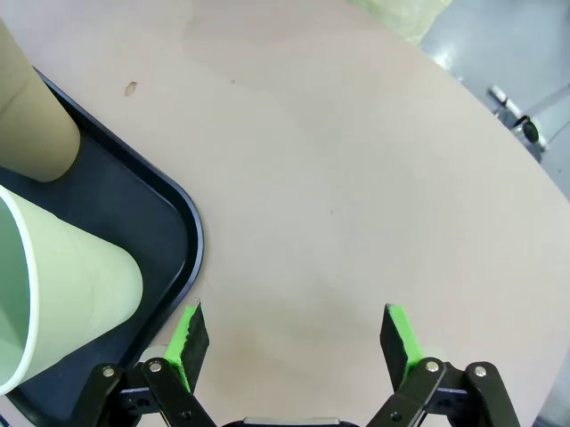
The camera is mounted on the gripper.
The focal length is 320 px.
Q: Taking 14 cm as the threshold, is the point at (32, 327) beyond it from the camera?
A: No.
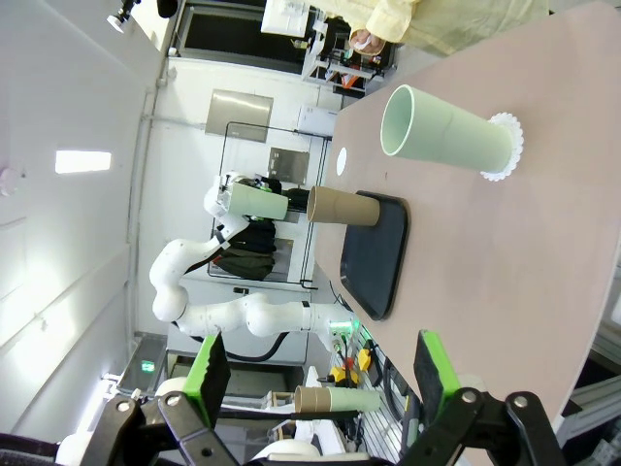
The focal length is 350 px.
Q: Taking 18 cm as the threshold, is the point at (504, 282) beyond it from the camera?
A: Yes.
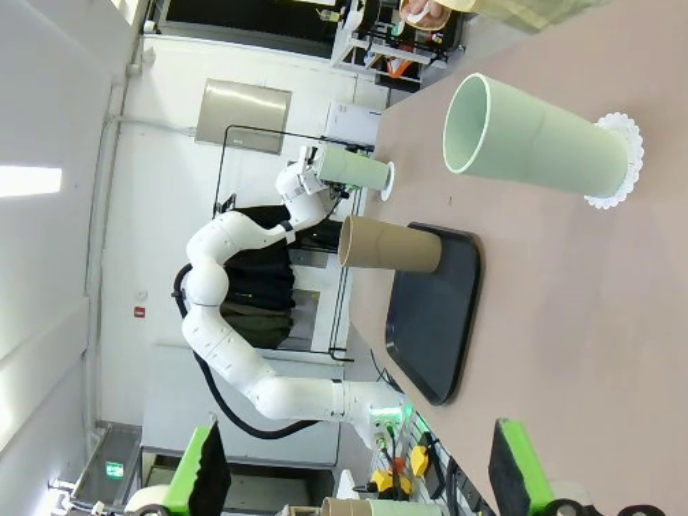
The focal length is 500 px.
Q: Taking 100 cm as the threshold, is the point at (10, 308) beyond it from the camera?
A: Yes.
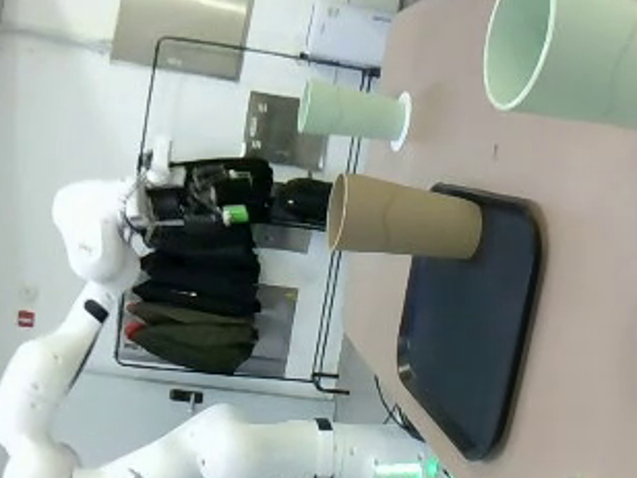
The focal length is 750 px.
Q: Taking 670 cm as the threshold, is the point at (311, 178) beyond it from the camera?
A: No.
